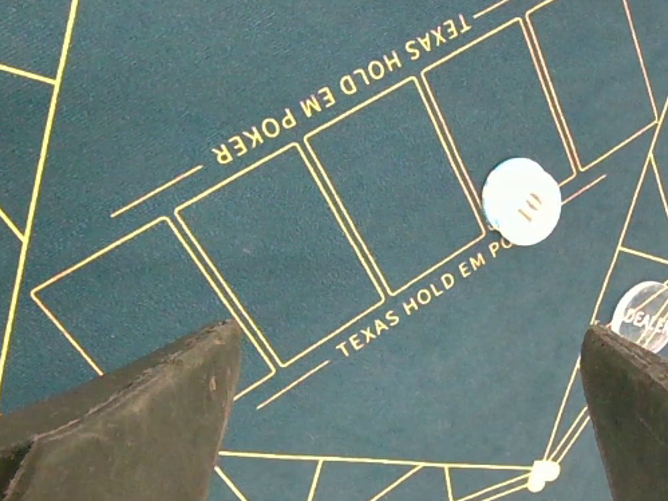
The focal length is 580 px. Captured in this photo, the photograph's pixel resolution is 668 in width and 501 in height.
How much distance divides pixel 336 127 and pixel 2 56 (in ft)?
0.412

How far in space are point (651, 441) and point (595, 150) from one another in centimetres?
24.0

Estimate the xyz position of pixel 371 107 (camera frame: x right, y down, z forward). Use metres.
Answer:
(0.018, -0.065, 0.265)

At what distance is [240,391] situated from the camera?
0.913 ft

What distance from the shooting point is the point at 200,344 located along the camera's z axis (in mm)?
130

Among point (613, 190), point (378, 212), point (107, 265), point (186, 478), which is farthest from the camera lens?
point (613, 190)

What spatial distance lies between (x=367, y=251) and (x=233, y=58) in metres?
0.103

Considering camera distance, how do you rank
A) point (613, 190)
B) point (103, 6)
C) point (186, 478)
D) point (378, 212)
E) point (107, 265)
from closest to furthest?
point (186, 478) → point (103, 6) → point (107, 265) → point (378, 212) → point (613, 190)

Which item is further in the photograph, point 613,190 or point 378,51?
point 613,190

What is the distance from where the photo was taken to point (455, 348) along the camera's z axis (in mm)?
306

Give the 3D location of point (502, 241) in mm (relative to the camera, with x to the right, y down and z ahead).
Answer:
(90, -5, 300)

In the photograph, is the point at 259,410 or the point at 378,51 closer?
the point at 378,51

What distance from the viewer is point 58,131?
235 millimetres

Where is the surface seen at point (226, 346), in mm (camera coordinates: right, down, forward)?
(-26, 24, 147)

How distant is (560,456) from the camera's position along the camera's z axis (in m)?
0.346

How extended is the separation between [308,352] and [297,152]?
0.096m

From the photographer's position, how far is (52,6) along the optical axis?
225 millimetres

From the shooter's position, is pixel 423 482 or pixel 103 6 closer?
pixel 103 6

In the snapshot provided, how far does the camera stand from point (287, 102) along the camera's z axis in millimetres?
255

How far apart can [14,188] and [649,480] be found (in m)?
0.234

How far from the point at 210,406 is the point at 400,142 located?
172 millimetres

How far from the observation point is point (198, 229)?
25.7 centimetres

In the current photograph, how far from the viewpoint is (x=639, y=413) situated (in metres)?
0.103
